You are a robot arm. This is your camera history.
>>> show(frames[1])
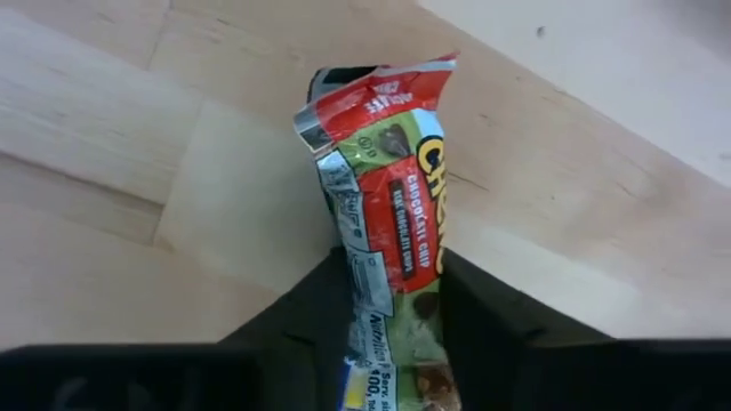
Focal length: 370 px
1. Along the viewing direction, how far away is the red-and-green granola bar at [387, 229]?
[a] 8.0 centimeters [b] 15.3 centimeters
a
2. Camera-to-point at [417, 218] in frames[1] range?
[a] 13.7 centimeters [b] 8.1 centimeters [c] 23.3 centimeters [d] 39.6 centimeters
b
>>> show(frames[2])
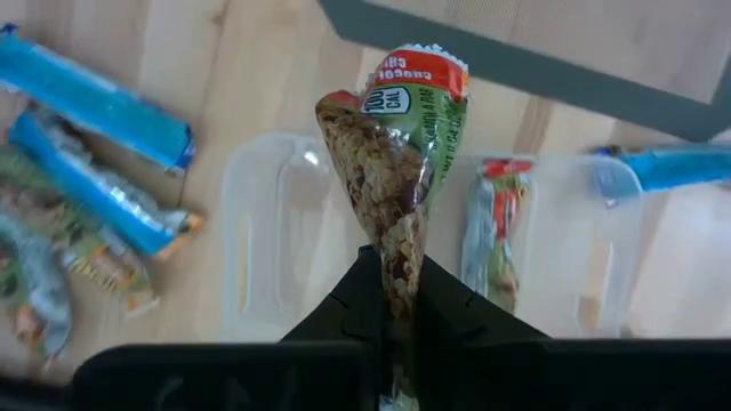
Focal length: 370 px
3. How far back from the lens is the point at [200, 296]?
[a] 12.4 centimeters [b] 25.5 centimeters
b
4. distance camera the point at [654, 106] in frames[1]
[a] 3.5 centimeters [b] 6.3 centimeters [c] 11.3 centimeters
c
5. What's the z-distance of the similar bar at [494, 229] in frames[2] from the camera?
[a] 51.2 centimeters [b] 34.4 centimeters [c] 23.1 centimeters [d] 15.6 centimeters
c
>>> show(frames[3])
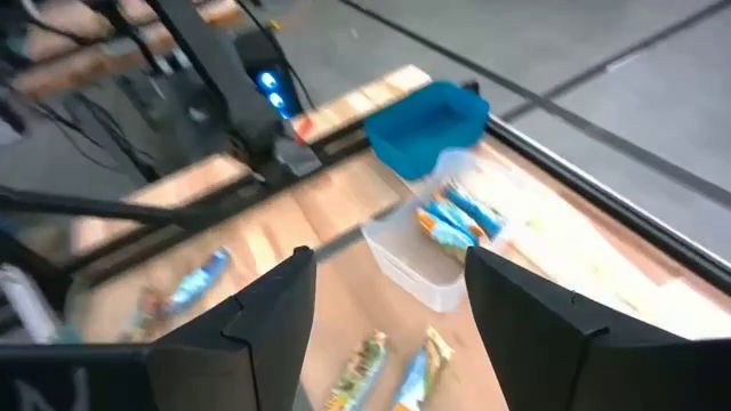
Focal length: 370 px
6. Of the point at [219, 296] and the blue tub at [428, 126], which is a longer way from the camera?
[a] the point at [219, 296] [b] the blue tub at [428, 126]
b
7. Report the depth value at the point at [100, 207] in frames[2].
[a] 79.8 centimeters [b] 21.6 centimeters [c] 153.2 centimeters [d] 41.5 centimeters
b
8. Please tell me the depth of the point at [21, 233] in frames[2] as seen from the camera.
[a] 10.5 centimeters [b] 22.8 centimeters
b
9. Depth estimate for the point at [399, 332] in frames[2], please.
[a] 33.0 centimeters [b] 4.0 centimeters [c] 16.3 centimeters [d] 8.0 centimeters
d
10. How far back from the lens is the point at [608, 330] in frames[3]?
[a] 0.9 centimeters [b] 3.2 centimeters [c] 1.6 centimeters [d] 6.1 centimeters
d
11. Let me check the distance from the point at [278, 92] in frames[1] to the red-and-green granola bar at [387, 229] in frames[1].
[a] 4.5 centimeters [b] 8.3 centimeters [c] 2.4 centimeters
a
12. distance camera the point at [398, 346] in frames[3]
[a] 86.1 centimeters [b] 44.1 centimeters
b
